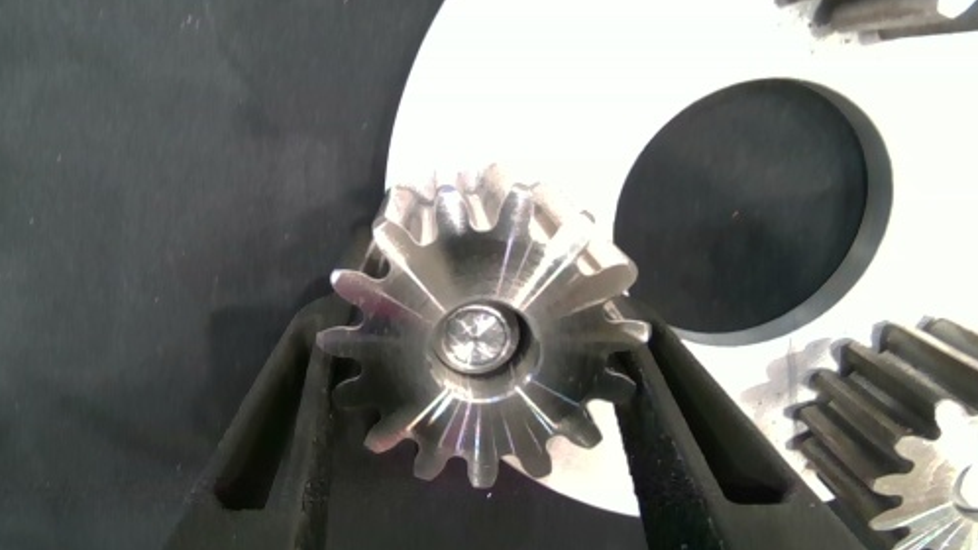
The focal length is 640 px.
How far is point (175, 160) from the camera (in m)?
0.125
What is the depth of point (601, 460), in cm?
14.1
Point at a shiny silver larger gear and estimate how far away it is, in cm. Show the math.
Pixel: (488, 338)
Endpoints: (408, 439), (570, 207)
Span in pixels = sqrt((570 - 408)^2 + (439 - 207)^2) = 283 px
Real span: about 4.4 cm
Depth = focal length * real span / span in pixels = 640 * 4.4 / 283 = 10.0 cm
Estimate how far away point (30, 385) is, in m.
0.147
